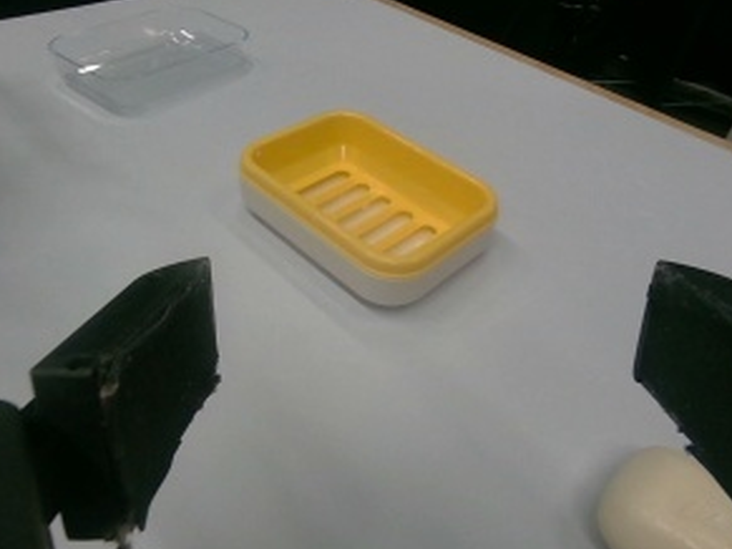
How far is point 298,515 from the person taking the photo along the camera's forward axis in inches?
7.95

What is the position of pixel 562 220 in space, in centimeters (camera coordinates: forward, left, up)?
(34.2, -12.3, 3.4)

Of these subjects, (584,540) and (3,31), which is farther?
(3,31)

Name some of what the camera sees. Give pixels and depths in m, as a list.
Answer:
- lid (152, 51): 0.467 m
- soap (675, 520): 0.177 m
- dish (368, 205): 0.320 m

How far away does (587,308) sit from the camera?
288 mm

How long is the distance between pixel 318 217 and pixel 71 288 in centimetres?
12.7

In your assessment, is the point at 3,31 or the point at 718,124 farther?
the point at 718,124

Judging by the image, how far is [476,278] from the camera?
298 millimetres

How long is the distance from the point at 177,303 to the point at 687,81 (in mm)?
1986

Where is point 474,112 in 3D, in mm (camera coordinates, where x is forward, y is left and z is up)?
(434, -86, 130)

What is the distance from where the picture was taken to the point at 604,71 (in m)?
1.811

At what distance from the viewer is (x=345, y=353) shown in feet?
0.839

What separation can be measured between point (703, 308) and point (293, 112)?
372 millimetres

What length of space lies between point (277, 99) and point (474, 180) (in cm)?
19.8

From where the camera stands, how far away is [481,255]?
12.26 inches

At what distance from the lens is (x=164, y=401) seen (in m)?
0.074

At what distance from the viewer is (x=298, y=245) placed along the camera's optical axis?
0.291 metres

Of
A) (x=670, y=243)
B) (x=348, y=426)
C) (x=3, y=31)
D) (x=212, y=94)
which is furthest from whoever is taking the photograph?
(x=3, y=31)
